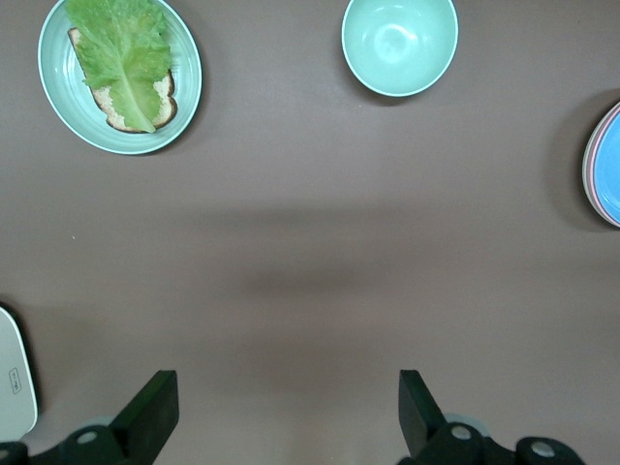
Question: What move do the gripper fingers need, in their own frame, to reach the green bowl @ <399, 43>?
a. 12 cm to the right, 28 cm up and 33 cm forward
b. 12 cm to the left, 28 cm down and 33 cm forward
c. 12 cm to the left, 28 cm up and 33 cm forward
d. 12 cm to the right, 28 cm down and 33 cm forward
Answer: a.

